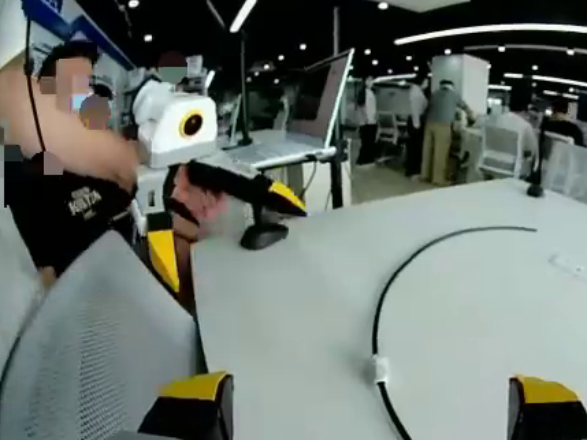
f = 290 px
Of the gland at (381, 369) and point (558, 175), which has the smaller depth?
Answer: The gland at (381, 369).
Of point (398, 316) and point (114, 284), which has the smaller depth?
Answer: Point (114, 284).
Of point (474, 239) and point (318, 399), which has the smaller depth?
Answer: Point (318, 399).
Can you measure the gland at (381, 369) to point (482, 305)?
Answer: 0.168 metres.
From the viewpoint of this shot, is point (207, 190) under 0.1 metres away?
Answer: Nope.
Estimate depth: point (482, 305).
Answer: 0.292 metres.
